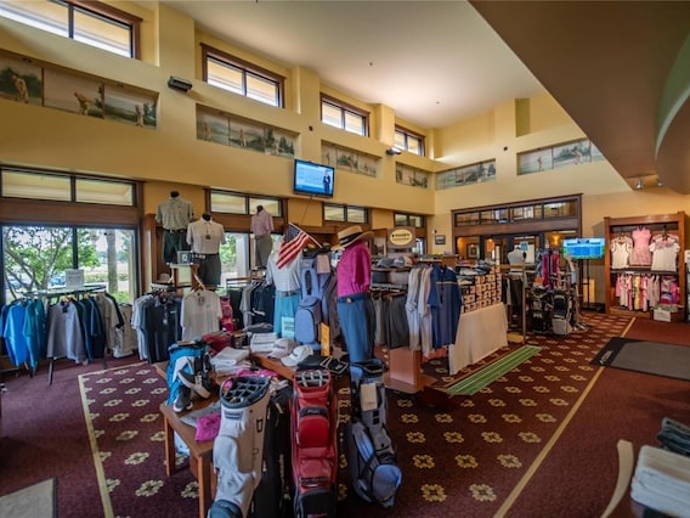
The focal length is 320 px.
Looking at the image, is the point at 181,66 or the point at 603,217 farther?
the point at 603,217

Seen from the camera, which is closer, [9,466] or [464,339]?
[9,466]

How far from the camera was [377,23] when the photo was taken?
20.0 ft

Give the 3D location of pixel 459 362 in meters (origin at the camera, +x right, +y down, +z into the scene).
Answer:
(1.49, 1.35, 4.19)

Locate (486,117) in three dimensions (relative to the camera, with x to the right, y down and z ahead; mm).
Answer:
(4576, -4573, 10409)

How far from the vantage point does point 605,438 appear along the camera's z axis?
260cm

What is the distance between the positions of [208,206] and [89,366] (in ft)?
10.8

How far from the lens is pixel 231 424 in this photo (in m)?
1.48

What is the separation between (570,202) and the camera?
28.6 feet

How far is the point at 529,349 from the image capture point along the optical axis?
197 inches

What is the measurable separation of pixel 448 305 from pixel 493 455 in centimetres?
162

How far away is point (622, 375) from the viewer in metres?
3.92

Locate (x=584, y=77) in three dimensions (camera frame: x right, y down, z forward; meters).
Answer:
(2.13, -1.61, 2.85)

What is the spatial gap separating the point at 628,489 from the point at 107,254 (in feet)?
22.1

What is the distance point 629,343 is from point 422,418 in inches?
179

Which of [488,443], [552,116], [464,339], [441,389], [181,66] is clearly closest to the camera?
[488,443]

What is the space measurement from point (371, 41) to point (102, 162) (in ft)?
18.0

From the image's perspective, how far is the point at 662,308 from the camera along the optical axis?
6980mm

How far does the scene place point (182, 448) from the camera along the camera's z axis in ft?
7.80

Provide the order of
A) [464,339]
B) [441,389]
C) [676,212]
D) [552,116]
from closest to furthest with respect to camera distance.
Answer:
[441,389], [464,339], [676,212], [552,116]

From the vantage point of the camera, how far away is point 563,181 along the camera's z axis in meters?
8.71

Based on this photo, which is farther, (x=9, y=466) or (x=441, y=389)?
(x=441, y=389)

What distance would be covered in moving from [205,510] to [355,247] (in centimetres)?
187
